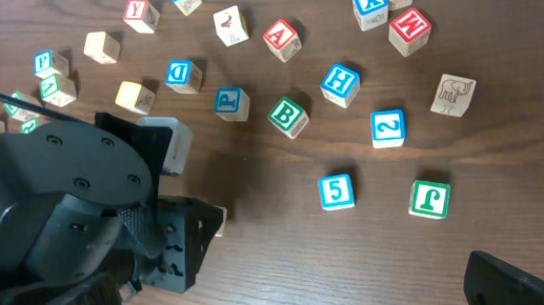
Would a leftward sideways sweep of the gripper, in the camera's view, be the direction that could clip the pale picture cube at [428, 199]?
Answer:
no
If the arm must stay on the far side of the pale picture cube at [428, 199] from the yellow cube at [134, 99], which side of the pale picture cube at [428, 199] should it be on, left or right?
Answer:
right
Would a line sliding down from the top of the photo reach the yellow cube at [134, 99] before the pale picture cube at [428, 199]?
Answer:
yes
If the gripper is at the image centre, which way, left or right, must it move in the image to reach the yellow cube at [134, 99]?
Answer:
left
